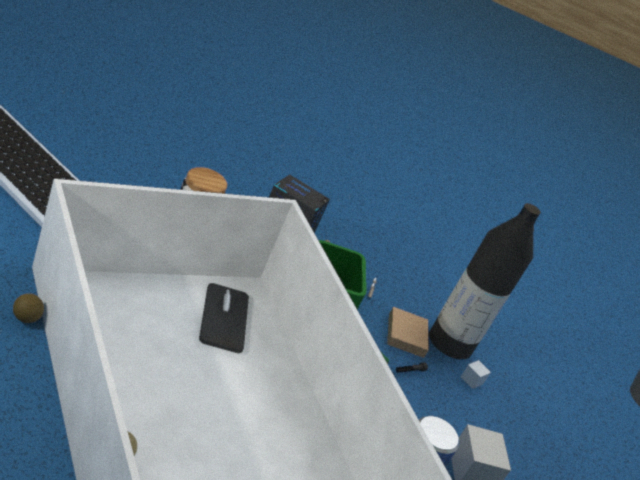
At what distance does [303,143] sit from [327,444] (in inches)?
35.50

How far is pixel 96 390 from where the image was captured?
3.468ft

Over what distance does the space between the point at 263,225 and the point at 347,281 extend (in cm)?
24.0

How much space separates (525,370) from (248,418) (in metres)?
0.603

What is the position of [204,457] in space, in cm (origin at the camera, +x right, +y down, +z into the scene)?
(-15.7, 29.5, 120.8)

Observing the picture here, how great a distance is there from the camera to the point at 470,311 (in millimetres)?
1544

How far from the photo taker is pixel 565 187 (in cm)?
240.0

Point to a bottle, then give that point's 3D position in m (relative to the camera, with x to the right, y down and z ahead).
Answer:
(485,285), at (0.281, 0.077, 1.513)

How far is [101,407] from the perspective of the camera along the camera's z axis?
1.036 m

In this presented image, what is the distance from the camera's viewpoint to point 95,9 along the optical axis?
2.204 m

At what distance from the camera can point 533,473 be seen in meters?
1.433

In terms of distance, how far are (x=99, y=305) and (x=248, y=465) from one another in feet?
1.146

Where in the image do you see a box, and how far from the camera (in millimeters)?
[408,332], 1578 millimeters

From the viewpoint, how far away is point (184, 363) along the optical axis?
1336mm

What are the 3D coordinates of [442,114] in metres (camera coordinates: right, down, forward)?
(0.342, -0.351, 2.490)

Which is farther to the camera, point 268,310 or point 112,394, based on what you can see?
point 268,310

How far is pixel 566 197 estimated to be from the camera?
2.350m

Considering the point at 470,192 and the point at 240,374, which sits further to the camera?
the point at 470,192

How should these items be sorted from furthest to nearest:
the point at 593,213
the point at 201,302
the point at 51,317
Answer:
the point at 593,213 → the point at 201,302 → the point at 51,317
